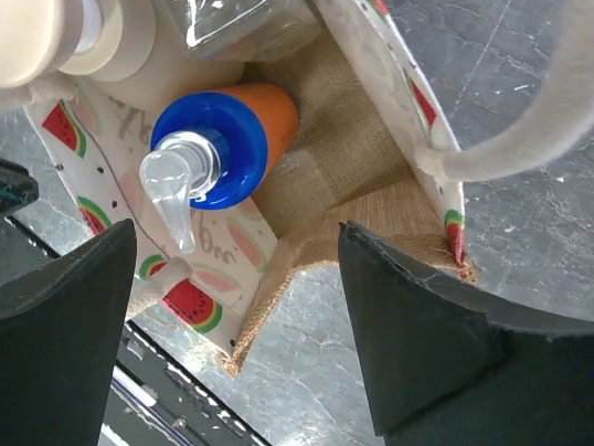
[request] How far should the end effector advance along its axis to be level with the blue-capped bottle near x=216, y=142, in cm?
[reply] 4.1 cm
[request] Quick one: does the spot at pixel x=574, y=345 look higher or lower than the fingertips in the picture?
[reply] Lower
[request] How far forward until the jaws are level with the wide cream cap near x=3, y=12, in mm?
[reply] 35 mm
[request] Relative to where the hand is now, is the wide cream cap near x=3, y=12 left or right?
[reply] Left
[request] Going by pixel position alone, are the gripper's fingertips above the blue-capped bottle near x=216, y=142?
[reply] No
